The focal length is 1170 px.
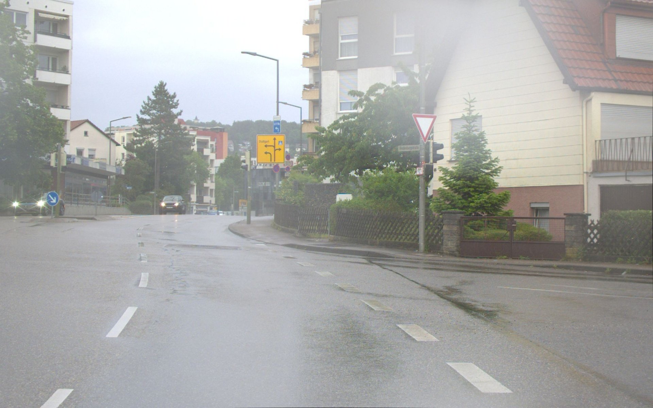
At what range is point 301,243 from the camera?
3288cm

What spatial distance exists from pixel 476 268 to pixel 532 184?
29.8ft

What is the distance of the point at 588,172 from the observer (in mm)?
30662

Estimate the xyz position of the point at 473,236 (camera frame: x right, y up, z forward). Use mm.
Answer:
(3732, -896, 29061)

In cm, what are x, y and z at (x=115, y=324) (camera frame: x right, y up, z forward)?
(-232, -138, 1292)

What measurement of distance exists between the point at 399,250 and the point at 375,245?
2.17 m

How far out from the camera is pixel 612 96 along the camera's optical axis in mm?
30606

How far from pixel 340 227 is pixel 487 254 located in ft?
21.4

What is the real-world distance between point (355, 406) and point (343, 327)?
493 centimetres

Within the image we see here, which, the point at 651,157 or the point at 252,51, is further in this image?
the point at 252,51

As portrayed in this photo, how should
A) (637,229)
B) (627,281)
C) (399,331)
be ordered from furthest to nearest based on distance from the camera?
(637,229) > (627,281) > (399,331)

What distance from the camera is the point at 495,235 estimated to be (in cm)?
2917

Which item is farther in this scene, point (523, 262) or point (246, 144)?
point (246, 144)

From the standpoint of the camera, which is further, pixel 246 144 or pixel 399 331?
pixel 246 144

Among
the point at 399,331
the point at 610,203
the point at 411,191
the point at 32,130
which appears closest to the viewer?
the point at 399,331

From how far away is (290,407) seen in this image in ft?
27.4

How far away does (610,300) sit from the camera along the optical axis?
1694 centimetres

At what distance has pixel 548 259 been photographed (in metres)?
27.5

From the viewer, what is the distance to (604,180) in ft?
99.6

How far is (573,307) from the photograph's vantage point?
15.9 meters

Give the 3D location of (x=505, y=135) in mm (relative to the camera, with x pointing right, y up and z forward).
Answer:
(5282, 1863, 33924)

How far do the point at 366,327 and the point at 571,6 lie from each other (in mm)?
21398

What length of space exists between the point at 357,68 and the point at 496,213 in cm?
3348
